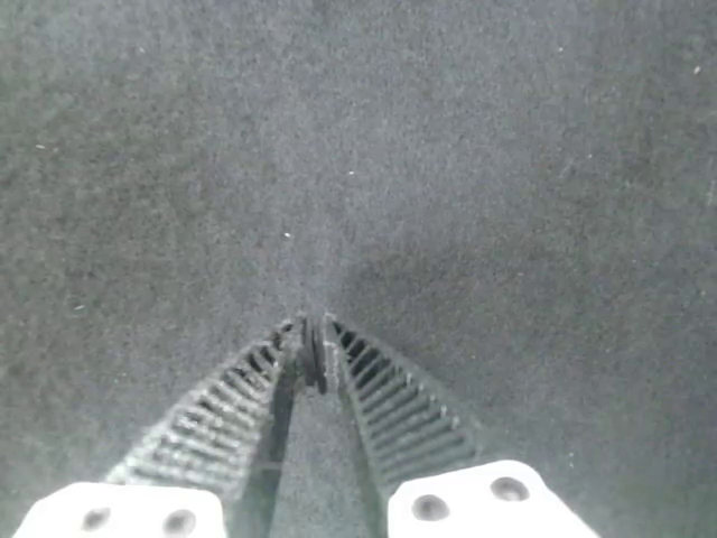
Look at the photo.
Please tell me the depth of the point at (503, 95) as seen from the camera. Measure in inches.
Depth: 5.5 in.
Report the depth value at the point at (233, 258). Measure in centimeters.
I'd estimate 14.5 cm.
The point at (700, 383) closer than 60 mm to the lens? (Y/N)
N.
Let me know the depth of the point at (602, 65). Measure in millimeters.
It's roughly 139 mm from the lens.
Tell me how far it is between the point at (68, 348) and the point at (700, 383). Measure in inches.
About 7.2 in, straight-line.
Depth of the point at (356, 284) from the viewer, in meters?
0.146 m.
